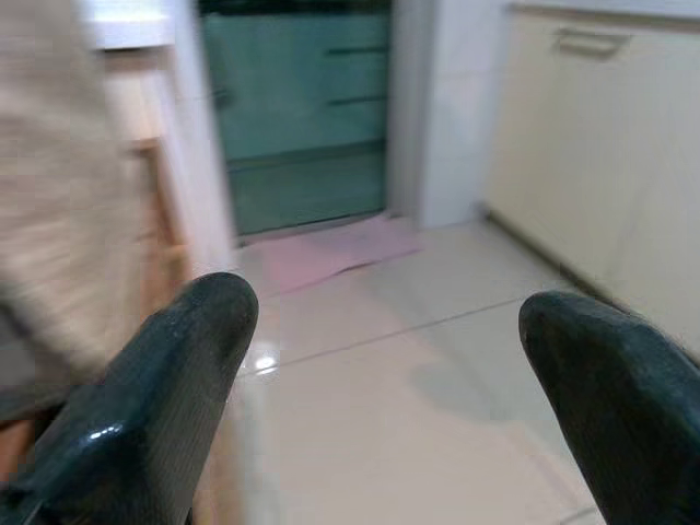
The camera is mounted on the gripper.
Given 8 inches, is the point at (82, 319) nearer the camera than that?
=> no
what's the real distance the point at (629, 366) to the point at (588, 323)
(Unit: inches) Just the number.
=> 0.5
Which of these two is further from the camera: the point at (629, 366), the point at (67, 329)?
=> point at (67, 329)
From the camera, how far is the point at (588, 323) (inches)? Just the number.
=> 3.1
